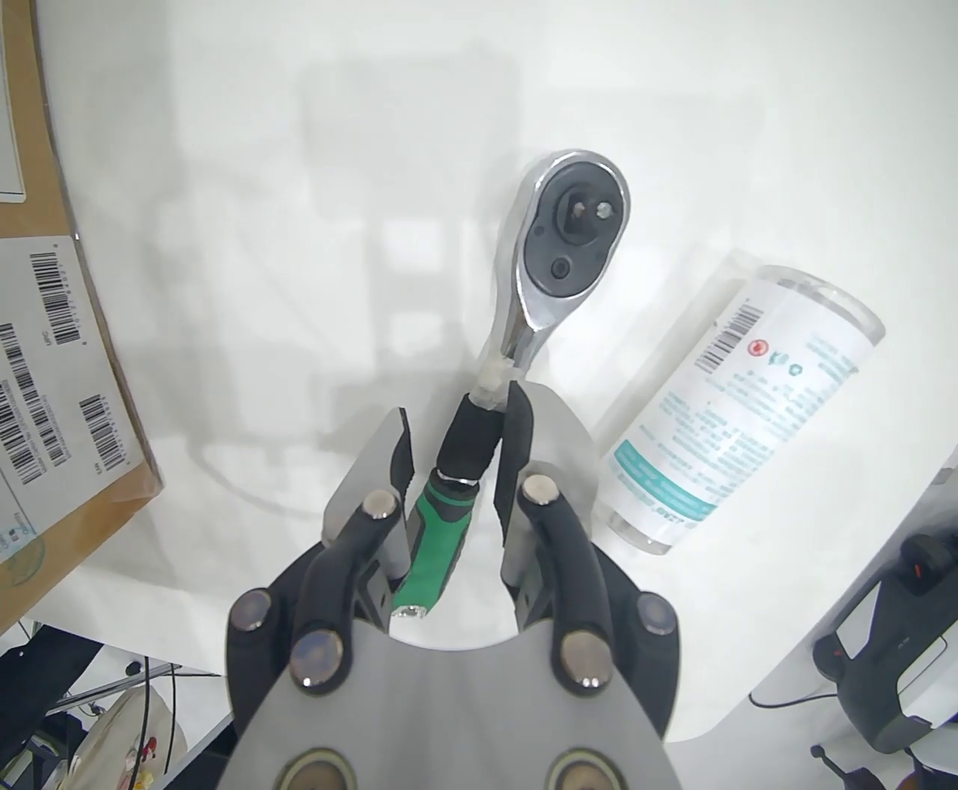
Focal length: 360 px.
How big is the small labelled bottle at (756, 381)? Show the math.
Real span ≈ 9.9 cm
Edges: (626, 540), (834, 286)
Span in pixels = √((834 − 626)² + (540 − 286)²) = 328 px
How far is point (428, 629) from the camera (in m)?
0.22
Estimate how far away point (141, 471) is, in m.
0.17
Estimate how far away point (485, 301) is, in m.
0.13
